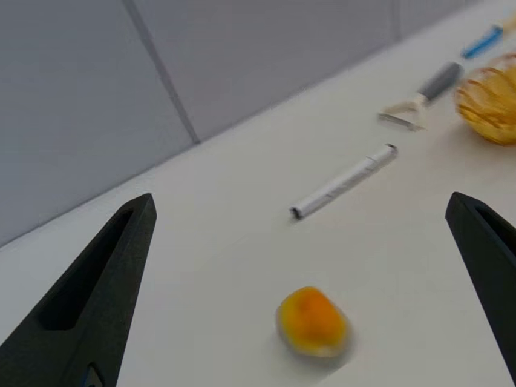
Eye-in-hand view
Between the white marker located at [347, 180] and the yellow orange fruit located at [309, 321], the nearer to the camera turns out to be the yellow orange fruit.
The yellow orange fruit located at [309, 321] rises 4.5 cm from the work surface.
